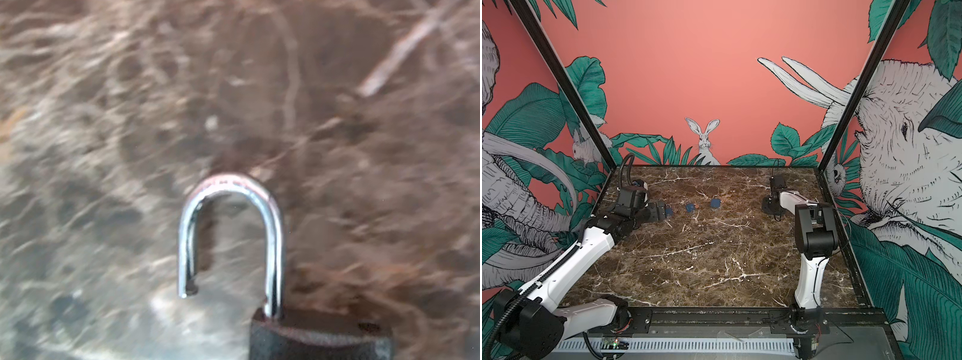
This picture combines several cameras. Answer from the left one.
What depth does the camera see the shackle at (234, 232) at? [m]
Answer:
Estimated at 0.100 m.
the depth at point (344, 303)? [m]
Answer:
I'd estimate 0.093 m.
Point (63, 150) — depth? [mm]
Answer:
Maybe 112 mm.
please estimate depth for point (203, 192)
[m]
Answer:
It's 0.099 m away.
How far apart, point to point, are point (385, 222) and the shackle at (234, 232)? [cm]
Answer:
Estimated: 3.7 cm.
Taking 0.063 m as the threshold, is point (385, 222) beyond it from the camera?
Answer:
Yes
